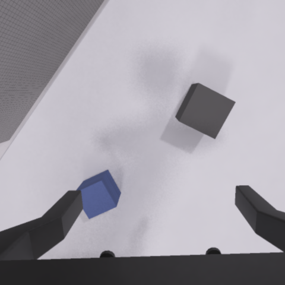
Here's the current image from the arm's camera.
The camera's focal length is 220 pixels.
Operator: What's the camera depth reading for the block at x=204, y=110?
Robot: 0.223 m
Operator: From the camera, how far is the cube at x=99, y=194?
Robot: 0.259 m
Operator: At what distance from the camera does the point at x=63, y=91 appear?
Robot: 0.271 m
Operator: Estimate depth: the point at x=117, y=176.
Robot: 0.292 m
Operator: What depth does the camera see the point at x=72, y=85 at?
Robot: 0.268 m
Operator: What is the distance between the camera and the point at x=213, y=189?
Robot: 0.289 m
